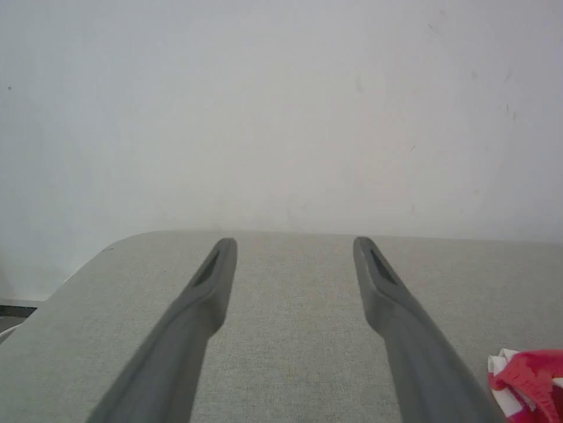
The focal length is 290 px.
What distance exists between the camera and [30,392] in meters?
0.244

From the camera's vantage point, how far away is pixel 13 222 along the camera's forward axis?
69.3 cm

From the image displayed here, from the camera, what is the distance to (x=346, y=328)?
275 mm

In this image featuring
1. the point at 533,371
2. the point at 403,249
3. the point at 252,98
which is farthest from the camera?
the point at 252,98

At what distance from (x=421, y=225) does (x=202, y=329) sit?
0.622 m

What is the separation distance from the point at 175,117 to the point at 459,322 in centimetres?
54.7

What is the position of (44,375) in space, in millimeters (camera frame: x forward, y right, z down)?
(258, -203, 140)

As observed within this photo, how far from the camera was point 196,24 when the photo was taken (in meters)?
0.481

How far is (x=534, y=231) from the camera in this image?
592 millimetres

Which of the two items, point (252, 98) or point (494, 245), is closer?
point (494, 245)

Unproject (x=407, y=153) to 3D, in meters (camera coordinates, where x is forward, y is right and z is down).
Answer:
(0.542, 0.244, -0.113)

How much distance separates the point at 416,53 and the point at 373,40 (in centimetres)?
7.6

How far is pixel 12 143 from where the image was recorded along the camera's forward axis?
1.982 ft

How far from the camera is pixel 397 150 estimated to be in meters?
0.541

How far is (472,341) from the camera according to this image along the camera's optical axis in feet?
0.825

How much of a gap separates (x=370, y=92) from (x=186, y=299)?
0.515 meters

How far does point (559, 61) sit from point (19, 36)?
951 millimetres

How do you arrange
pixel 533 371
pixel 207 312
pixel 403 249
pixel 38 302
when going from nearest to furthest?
pixel 207 312
pixel 533 371
pixel 403 249
pixel 38 302

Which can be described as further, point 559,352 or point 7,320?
point 7,320

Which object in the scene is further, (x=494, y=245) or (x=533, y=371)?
(x=494, y=245)

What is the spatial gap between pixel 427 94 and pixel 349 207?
25.8 cm

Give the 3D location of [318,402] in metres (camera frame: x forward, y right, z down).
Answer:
(0.215, 0.027, 0.142)

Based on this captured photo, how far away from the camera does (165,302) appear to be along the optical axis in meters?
0.326
